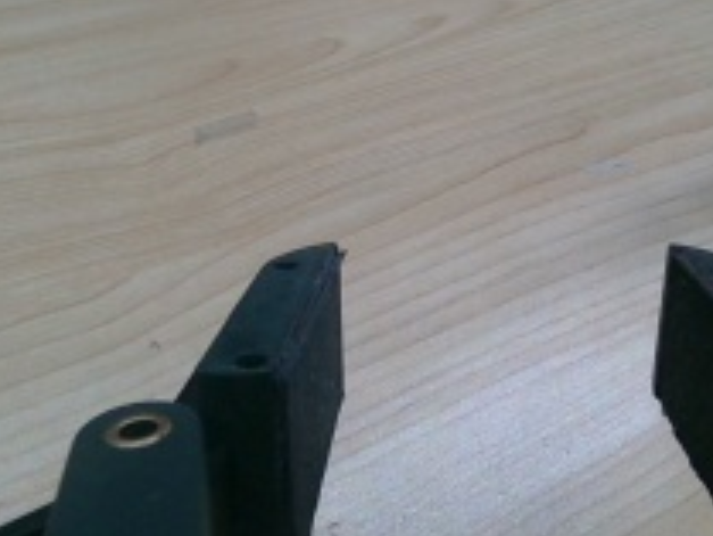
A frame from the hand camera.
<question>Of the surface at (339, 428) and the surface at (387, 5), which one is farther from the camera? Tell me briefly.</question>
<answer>Looks like the surface at (387, 5).</answer>
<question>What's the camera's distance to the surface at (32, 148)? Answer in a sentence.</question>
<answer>That's 23.8 centimeters.</answer>
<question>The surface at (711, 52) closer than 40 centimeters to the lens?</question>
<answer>yes</answer>
